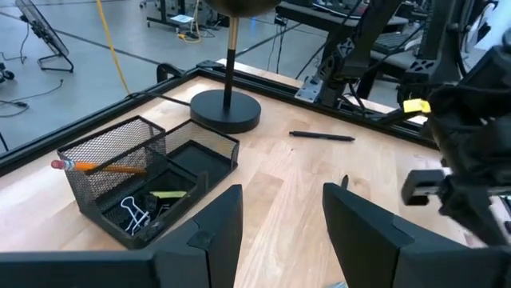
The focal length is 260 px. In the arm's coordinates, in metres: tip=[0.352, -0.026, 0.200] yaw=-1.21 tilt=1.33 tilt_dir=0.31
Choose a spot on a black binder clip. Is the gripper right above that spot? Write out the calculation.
Black binder clip: at (134, 212)
Where the gripper would land: below the image
Error right in the image ≈ -0.126 m
Error up in the image ≈ 0.133 m
Image right, in the arm's axes = (cos(yaw), sin(yaw)) = (cos(-1.21), sin(-1.21)) = (0.353, -0.936)
Image up, in the arm's axes = (-sin(yaw), cos(yaw)) = (0.936, 0.353)
Move = error right * image right + error up * image up = -0.126 * (0.353, -0.936) + 0.133 * (0.936, 0.353) = (0.080, 0.165) m
Goal = tip + move = (0.352, -0.026) + (0.080, 0.165) = (0.432, 0.139) m
Length of the move = sqrt(0.080^2 + 0.165^2) = 0.183 m
Lined up (within 0.02 m)? 0.183 >= 0.02, so no
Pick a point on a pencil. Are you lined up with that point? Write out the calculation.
Pencil: at (83, 166)
Where the gripper would land: below the image
Error right in the image ≈ -0.159 m
Error up in the image ≈ 0.112 m
Image right, in the arm's axes = (cos(yaw), sin(yaw)) = (cos(-1.21), sin(-1.21)) = (0.353, -0.936)
Image up, in the arm's axes = (-sin(yaw), cos(yaw)) = (0.936, 0.353)
Move = error right * image right + error up * image up = -0.159 * (0.353, -0.936) + 0.112 * (0.936, 0.353) = (0.049, 0.188) m
Goal = tip + move = (0.352, -0.026) + (0.049, 0.188) = (0.401, 0.162) m
Length of the move = sqrt(0.049^2 + 0.188^2) = 0.194 m
Lined up (within 0.02 m)? 0.194 >= 0.02, so no
